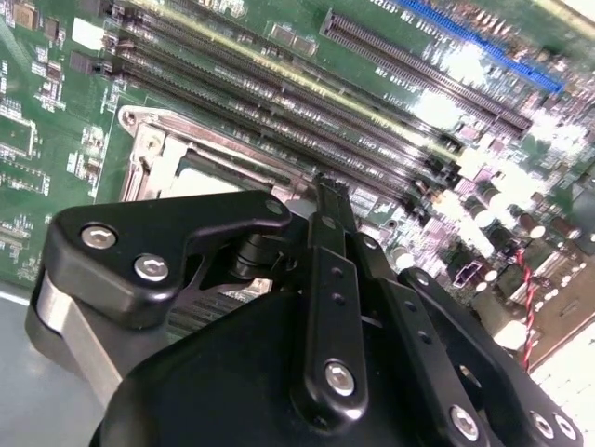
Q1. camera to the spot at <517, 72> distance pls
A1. About 14.1cm

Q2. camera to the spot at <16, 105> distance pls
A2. About 15.3cm

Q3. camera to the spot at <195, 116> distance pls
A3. About 15.2cm

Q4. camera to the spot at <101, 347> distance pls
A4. About 6.5cm

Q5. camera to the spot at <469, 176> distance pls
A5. About 14.9cm

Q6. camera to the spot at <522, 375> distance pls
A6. About 9.2cm

